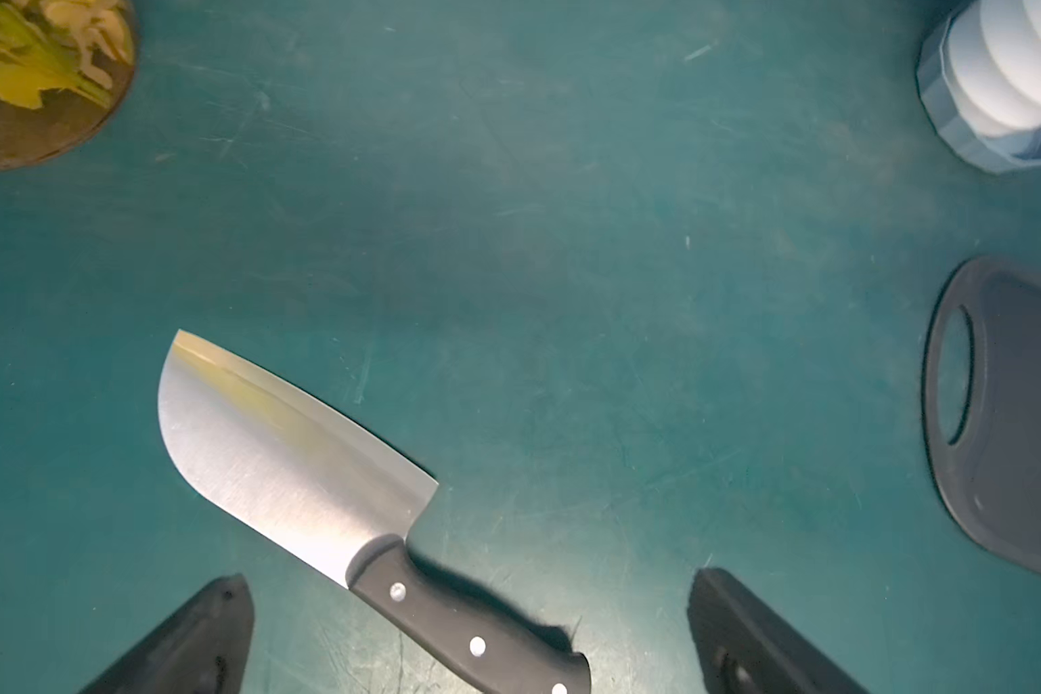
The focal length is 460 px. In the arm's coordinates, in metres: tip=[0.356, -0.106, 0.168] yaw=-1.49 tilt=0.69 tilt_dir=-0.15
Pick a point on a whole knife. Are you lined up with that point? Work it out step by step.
Whole knife: at (266, 449)
Where the gripper would land if lowered vertically: (418, 474)
Offset right in the picture ≈ -0.076 m
Offset up in the picture ≈ 0.013 m
Picture right, in the arm's axes = (cos(yaw), sin(yaw)) = (cos(-1.49), sin(-1.49)) = (0.081, -0.997)
Picture up, in the arm's axes = (-sin(yaw), cos(yaw)) = (0.997, 0.081)
Move = offset right * picture right + offset up * picture up = -0.076 * (0.081, -0.997) + 0.013 * (0.997, 0.081) = (0.007, 0.077) m
Goal = tip + move = (0.356, -0.106) + (0.007, 0.077) = (0.363, -0.029) m
Length of the move = sqrt(0.007^2 + 0.077^2) = 0.077 m
Lined up (within 0.02 m)? 0.077 >= 0.02, so no
